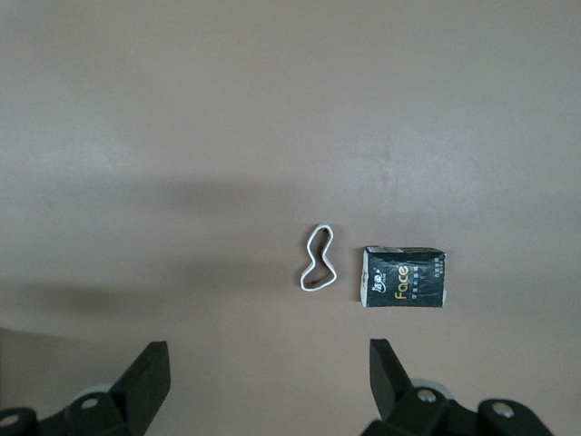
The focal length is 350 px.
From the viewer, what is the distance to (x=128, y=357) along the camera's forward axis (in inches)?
14.20

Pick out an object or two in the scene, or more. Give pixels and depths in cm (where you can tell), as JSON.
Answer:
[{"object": "black printed packet", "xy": [404, 276], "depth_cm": 31.5}, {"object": "off-white rubber band", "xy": [318, 259]}]

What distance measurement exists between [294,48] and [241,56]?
2.01 inches

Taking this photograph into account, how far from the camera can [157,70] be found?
1.095 ft

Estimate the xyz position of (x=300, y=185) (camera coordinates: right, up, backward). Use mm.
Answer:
(7, 32, -339)

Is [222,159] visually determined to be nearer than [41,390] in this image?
Yes

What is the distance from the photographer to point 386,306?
323 mm

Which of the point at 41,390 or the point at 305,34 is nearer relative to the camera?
the point at 305,34

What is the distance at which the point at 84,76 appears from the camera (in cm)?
33.7

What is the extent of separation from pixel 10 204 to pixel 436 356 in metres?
0.46

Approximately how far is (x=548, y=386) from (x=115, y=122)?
50.3 centimetres

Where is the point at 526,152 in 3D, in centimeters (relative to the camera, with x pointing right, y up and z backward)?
(22.1, 6.4, -32.9)

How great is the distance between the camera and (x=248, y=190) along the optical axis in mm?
341

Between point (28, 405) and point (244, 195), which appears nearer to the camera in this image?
point (244, 195)

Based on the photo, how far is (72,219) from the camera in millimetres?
350

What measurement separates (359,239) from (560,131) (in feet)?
0.70

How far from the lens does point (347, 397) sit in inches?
14.06

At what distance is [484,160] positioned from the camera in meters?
0.33
